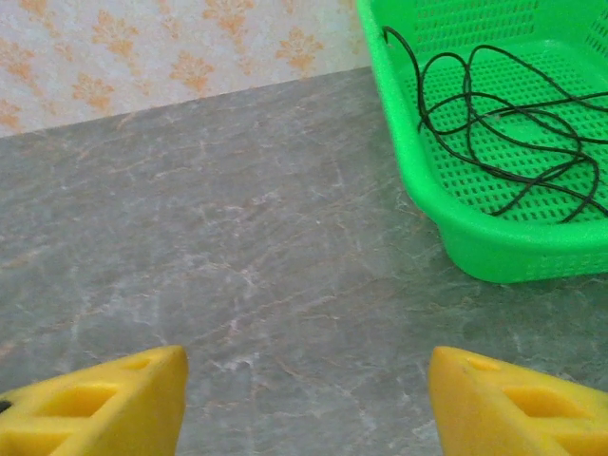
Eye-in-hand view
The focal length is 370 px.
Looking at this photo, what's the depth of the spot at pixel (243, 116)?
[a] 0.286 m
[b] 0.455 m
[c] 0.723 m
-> [b] 0.455 m
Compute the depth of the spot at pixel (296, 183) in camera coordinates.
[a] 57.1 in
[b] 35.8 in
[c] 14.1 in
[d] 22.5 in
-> [c] 14.1 in
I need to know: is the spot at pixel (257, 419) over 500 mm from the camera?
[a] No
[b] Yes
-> [a] No
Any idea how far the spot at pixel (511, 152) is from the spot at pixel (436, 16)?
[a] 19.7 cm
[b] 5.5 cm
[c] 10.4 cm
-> [a] 19.7 cm
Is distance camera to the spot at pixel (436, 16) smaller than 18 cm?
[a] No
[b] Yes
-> [a] No
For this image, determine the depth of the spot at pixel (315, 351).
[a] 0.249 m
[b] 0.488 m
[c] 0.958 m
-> [a] 0.249 m
